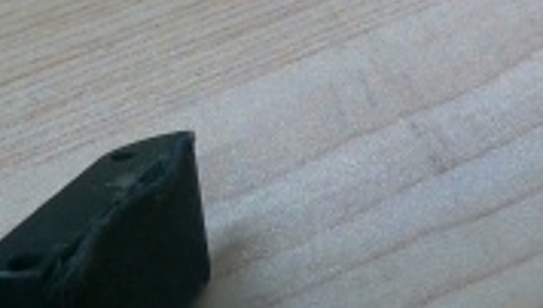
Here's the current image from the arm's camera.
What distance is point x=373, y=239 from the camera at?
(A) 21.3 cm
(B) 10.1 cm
B
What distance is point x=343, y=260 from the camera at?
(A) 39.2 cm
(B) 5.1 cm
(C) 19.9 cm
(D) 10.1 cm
D
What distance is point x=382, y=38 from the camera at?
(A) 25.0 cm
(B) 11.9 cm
B
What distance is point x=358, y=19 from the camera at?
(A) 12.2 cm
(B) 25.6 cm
A
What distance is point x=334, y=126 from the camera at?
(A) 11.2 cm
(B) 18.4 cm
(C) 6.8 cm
A
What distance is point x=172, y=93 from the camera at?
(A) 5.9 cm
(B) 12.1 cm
B
